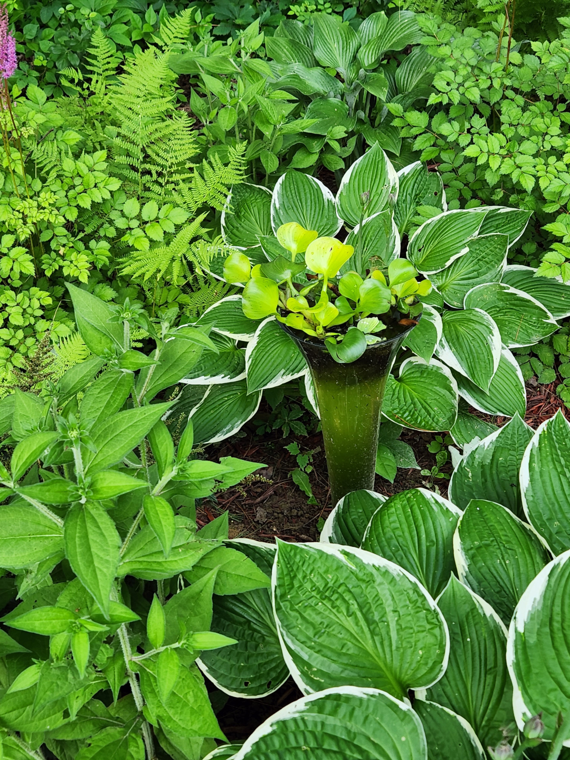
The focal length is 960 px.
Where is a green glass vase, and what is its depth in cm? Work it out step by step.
Position in the image: (351, 407)
Endpoints: (345, 495), (369, 345)
Size in the image = sqrt((369 - 345)^2 + (495 - 345)^2) = 152 px
True size: about 22.6 cm
Depth = focal length * true size / size in the image = 960 * 22.6 / 152 = 142.7 cm
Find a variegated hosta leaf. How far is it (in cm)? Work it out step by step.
Position in the image: (355, 620)
Endpoints: (273, 575), (443, 670)
Size in the image = sqrt((443 - 273)^2 + (670 - 575)^2) = 195 px
True size: about 25.3 cm
Depth = focal length * true size / size in the image = 960 * 25.3 / 195 = 124.6 cm
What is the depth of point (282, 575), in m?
1.263
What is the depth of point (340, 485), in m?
1.634
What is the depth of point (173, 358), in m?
1.294
